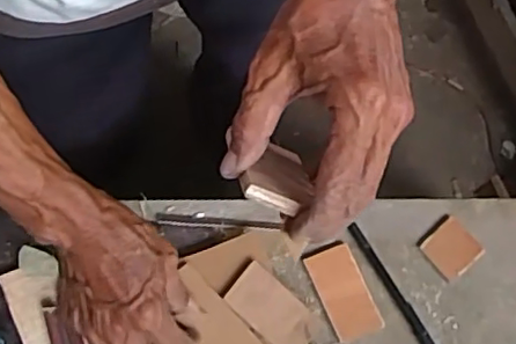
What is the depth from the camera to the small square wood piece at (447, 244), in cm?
55.9
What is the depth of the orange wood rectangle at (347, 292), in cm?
55.1
